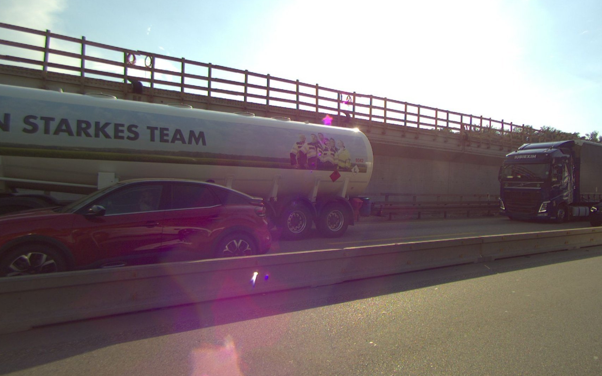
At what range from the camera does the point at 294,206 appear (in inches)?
373

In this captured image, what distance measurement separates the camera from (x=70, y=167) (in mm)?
7222

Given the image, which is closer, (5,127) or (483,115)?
(5,127)

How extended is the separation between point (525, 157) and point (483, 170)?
9.78 meters

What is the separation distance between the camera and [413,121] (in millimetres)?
20958

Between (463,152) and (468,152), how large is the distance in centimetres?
41

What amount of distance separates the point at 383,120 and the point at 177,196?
52.6 feet

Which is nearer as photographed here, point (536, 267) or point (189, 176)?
point (536, 267)

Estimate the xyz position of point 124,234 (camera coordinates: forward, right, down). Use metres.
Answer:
(4.83, -2.46, 0.63)

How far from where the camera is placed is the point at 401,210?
19.9 meters

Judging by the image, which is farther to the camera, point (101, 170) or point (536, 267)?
point (101, 170)

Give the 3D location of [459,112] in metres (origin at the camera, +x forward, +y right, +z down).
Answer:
(23.08, 10.56, -4.89)

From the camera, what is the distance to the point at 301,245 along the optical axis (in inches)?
328

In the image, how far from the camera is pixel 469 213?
2024 centimetres

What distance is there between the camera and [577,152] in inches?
700

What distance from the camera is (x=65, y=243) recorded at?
14.8 feet

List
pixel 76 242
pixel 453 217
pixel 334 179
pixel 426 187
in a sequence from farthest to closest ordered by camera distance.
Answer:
1. pixel 426 187
2. pixel 453 217
3. pixel 334 179
4. pixel 76 242

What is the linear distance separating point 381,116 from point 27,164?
16465mm

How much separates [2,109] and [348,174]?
8.29 m

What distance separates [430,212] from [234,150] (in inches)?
558

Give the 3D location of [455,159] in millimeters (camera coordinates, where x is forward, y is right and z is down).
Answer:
(24742, 11009, -1961)

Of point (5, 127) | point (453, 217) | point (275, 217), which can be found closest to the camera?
point (275, 217)

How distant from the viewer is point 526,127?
90.3 feet
